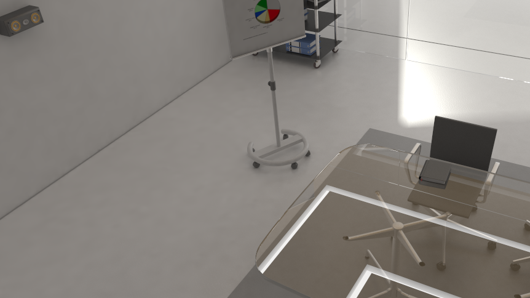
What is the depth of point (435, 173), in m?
3.33
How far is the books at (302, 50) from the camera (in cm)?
629.7
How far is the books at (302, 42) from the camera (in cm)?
625.5
